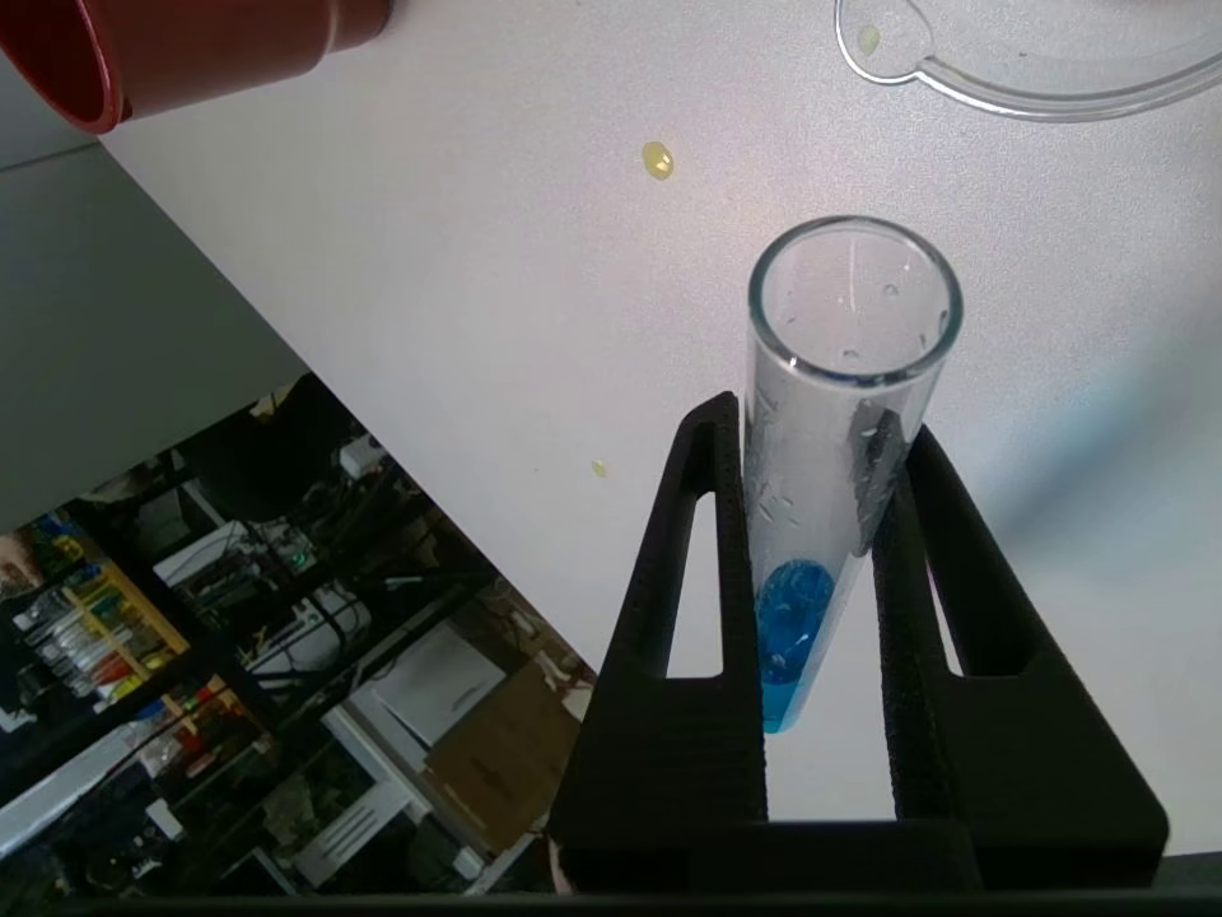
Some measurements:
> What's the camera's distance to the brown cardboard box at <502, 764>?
Its depth is about 230.2 cm.
